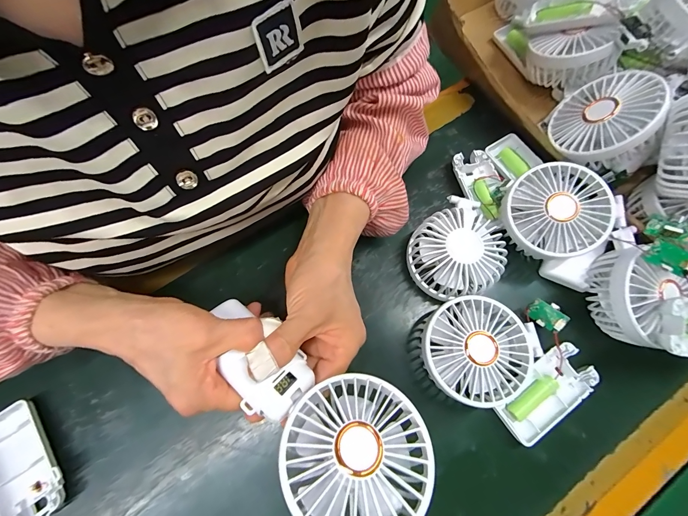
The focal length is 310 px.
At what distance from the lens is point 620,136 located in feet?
0.90

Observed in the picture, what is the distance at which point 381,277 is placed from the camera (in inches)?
12.33

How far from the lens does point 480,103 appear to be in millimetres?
379

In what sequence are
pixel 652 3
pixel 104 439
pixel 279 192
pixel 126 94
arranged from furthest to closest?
pixel 652 3 > pixel 104 439 > pixel 279 192 > pixel 126 94

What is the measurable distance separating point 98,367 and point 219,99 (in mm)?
265

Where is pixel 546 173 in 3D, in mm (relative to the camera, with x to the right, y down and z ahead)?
(185, -77, 280)

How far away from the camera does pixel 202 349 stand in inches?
7.36

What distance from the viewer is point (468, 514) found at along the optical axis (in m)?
0.25

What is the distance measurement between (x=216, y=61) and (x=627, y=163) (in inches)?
14.68

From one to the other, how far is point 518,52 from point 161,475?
0.60 m

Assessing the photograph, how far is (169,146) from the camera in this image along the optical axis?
0.18m

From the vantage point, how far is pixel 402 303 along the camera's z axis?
30.4 centimetres

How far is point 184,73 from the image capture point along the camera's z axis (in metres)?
0.16

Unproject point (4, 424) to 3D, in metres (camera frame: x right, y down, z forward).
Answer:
(-0.291, 0.143, 0.264)

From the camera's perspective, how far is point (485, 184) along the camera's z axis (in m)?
0.33

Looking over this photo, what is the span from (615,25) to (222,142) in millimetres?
388

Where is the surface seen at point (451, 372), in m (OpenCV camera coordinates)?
(0.094, 0.099, 0.266)

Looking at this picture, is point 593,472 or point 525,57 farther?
point 525,57

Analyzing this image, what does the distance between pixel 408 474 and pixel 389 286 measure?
0.17 metres

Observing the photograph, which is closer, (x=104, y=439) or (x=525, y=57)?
(x=104, y=439)

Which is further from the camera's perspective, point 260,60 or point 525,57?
point 525,57

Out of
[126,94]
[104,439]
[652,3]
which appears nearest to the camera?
[126,94]

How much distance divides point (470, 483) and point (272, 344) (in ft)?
0.70
